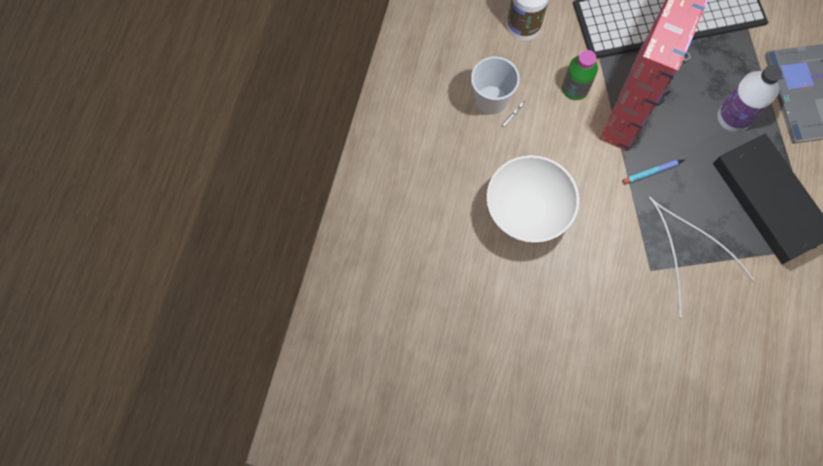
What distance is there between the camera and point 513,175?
53.90 inches

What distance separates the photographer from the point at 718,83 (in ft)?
4.75

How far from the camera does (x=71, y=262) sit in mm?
2016

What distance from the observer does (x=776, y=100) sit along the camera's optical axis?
1434mm

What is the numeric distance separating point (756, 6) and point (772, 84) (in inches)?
11.13

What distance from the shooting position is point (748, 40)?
147.4 centimetres

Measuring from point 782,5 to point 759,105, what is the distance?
12.72 inches

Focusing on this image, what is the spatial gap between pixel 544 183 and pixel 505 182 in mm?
74

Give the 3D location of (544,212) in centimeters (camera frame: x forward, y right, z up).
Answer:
(137.0, 24.3, 3.8)

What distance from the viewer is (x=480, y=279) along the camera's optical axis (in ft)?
4.39

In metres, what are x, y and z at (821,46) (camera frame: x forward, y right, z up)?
(1.451, 0.789, 0.360)

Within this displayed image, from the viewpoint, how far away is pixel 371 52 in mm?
2194

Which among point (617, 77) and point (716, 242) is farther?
point (617, 77)

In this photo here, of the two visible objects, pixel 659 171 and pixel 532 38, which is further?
pixel 532 38

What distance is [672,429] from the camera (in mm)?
1255

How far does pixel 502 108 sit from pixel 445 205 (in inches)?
8.43

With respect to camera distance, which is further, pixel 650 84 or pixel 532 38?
pixel 532 38
